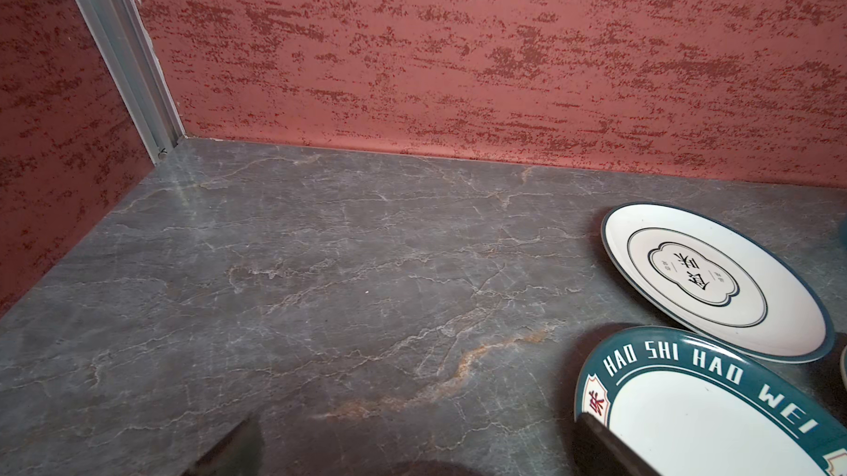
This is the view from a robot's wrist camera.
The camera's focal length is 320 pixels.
Question: For alignment with the lettered plate seen at (749, 448), is a left correction of the hand required?
Answer: No.

Question: tell me up or down in the wrist image to point at the lettered plate seen at (749, 448)
Answer: down

Question: Quick one: depth of the lettered plate seen at (749, 448) (inches)? Round it. Number only.
Answer: 8

